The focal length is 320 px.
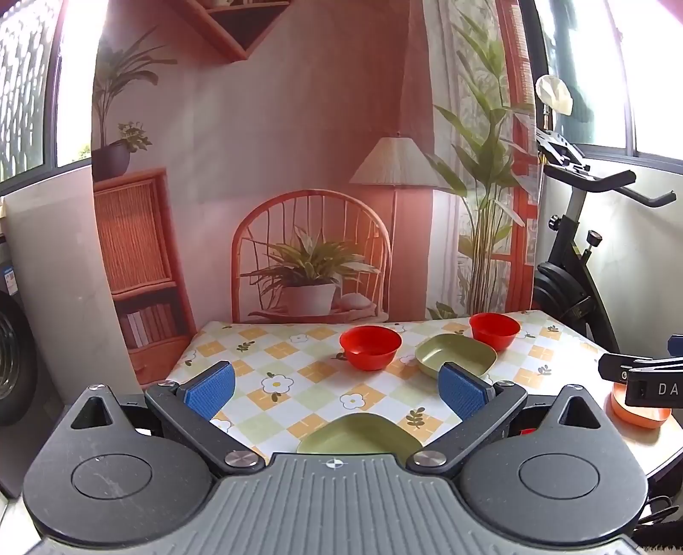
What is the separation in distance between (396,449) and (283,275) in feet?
1.789

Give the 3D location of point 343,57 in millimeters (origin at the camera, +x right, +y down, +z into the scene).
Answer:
(8, -537, 647)

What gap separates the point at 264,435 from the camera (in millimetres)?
431

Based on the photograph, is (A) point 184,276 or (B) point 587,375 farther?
(A) point 184,276

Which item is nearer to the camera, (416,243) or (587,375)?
(587,375)

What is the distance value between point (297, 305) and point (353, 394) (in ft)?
1.265

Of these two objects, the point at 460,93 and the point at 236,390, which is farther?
the point at 460,93

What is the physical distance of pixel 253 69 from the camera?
61.2 cm

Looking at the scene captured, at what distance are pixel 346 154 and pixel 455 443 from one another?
74.7cm

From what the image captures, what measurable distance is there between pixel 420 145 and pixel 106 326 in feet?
4.337

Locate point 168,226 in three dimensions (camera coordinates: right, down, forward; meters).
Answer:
(-0.422, -0.128, 0.692)

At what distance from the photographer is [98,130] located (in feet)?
1.801

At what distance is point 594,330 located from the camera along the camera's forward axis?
781mm

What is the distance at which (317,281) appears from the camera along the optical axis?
0.852m

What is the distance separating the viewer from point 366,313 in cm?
90.8

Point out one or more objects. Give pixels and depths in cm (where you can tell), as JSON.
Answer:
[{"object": "desk", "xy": [272, 354], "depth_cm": 65.0}, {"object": "green dish", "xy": [455, 350], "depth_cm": 62.9}, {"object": "red bowl", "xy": [369, 347]}, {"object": "orange dish", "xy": [638, 411]}, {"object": "green plate", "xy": [362, 434], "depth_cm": 42.2}]

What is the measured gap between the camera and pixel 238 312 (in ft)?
2.746

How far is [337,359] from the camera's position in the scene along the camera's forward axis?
634 mm
